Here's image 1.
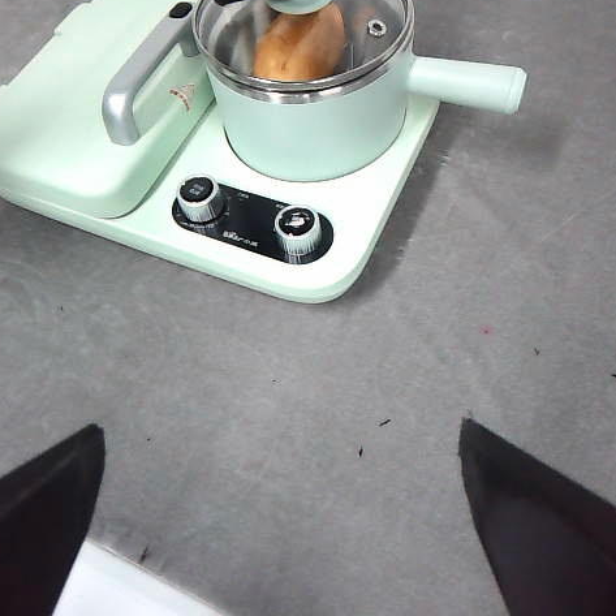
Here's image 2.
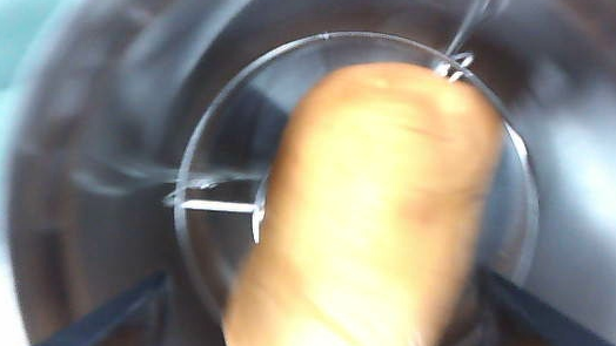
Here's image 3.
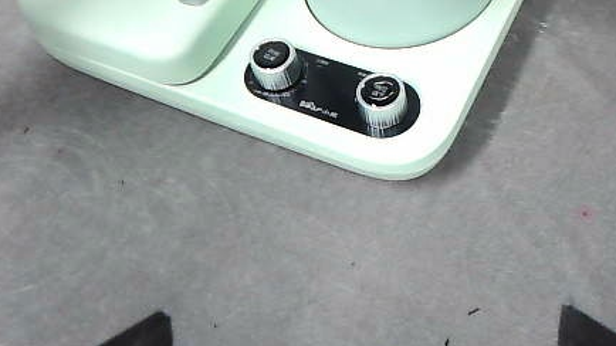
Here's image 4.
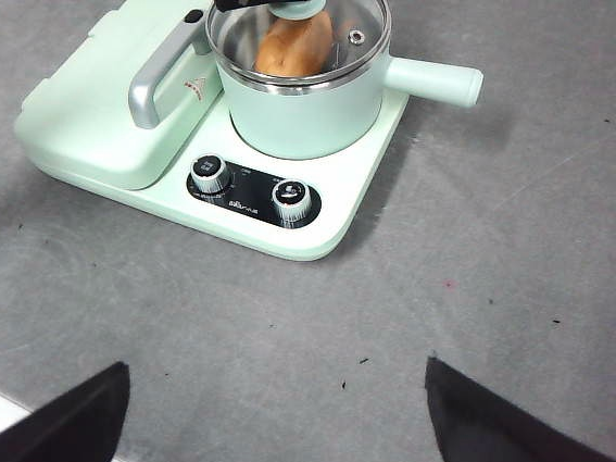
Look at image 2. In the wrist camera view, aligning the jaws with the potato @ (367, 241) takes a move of 0.9cm to the right and 1.3cm up.
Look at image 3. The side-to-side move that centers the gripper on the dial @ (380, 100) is 0.9cm to the right.
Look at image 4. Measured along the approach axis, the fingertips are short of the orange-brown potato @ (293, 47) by 36.2cm.
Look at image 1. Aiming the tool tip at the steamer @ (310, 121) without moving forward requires 2.0cm to the right and 4.1cm up.
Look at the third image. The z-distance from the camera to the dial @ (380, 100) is 42.3cm.
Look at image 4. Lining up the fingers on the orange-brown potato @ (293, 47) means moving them 1.4cm to the right and 8.9cm up.
